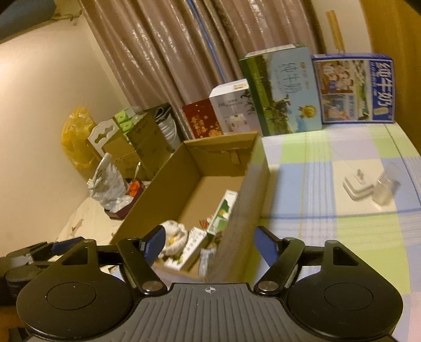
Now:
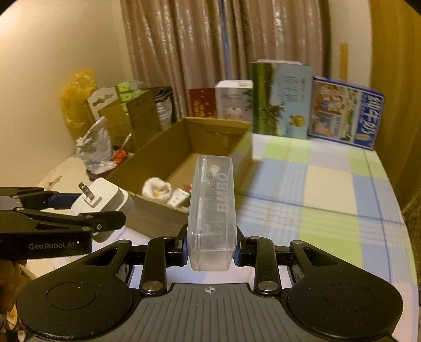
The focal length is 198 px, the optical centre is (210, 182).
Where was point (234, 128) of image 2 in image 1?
[240, 142]
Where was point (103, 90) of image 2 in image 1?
[102, 124]
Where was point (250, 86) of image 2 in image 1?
[247, 86]
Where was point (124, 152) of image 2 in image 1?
[138, 183]
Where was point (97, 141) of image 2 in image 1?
[108, 179]
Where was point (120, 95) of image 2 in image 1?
[120, 126]
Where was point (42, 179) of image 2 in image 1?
[65, 225]
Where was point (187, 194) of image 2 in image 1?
[205, 233]
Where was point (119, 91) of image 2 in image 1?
[118, 121]
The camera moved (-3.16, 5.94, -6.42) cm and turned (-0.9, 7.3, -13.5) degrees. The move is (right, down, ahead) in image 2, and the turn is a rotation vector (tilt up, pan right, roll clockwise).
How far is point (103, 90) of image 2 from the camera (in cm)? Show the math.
Same point in image 1: (102, 124)
Lens distortion: too large to triangulate
Estimated depth ≈ 133.2 cm
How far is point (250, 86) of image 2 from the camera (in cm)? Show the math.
Same point in image 1: (247, 86)
Lens distortion: too large to triangulate
Estimated depth ≈ 62.2 cm
